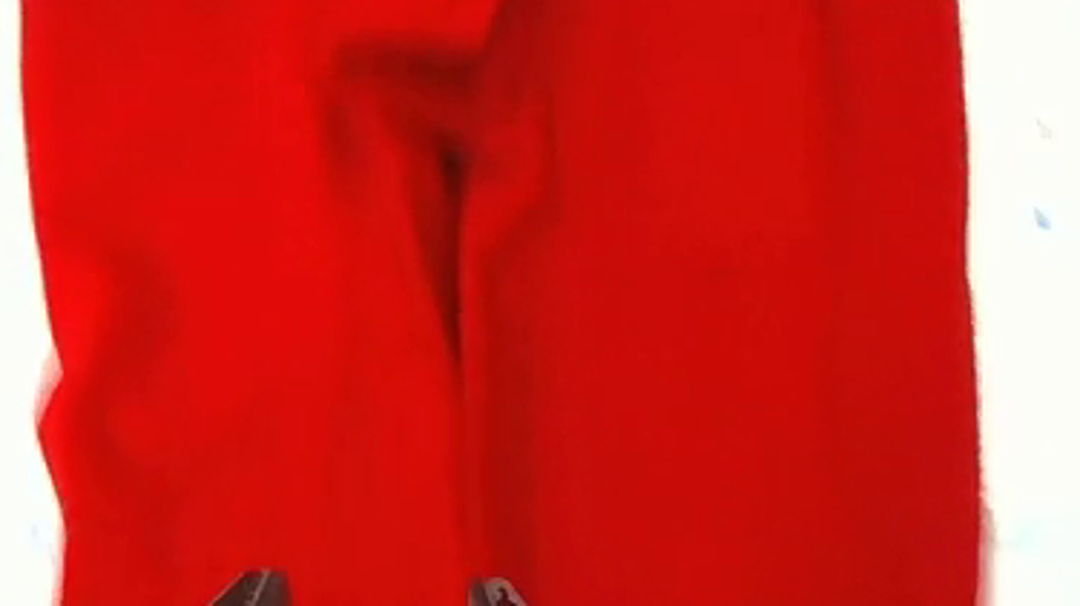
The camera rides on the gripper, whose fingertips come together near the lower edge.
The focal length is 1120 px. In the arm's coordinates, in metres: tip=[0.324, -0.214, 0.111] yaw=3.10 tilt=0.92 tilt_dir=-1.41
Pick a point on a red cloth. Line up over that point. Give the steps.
Red cloth: at (492, 67)
Where the gripper would land: (507, 552)
Gap right in the picture ~ -0.003 m
Gap up in the picture ~ 0.108 m
Picture right, in the arm's axes = (cos(yaw), sin(yaw)) = (cos(3.10), sin(3.10)) = (-0.999, 0.042)
Picture up, in the arm's axes = (-sin(yaw), cos(yaw)) = (-0.042, -0.999)
Move = gap right * picture right + gap up * picture up = -0.003 * (-0.999, 0.042) + 0.108 * (-0.042, -0.999) = (-0.002, -0.108) m
New position = tip + move = (0.324, -0.214) + (-0.002, -0.108) = (0.322, -0.322) m
Length of the move = sqrt((-0.002)**2 + (-0.108)**2) = 0.108 m
Lined up to begin with (within 0.02 m)? 0.108 >= 0.02, so no
